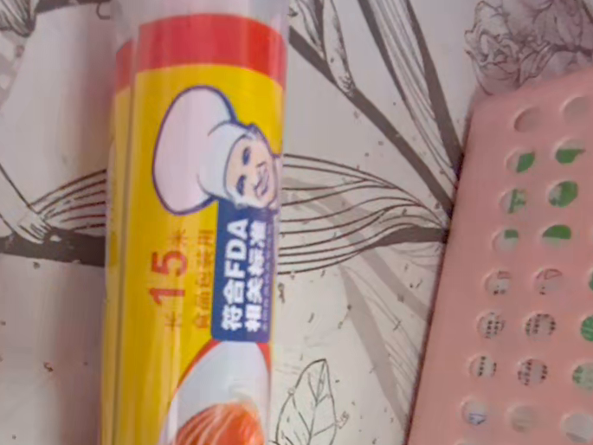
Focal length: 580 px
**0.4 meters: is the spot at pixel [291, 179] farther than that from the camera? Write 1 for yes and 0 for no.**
0

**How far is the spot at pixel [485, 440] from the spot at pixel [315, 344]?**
About 0.067 meters.

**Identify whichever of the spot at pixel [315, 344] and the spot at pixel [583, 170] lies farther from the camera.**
The spot at pixel [583, 170].

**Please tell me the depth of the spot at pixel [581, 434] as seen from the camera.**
About 0.207 meters.

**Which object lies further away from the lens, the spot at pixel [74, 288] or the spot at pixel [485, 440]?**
The spot at pixel [485, 440].

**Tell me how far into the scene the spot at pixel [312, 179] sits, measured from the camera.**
About 0.207 meters.

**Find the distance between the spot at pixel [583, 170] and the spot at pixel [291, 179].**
About 0.101 meters.

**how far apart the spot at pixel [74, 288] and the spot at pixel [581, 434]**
About 0.159 meters.

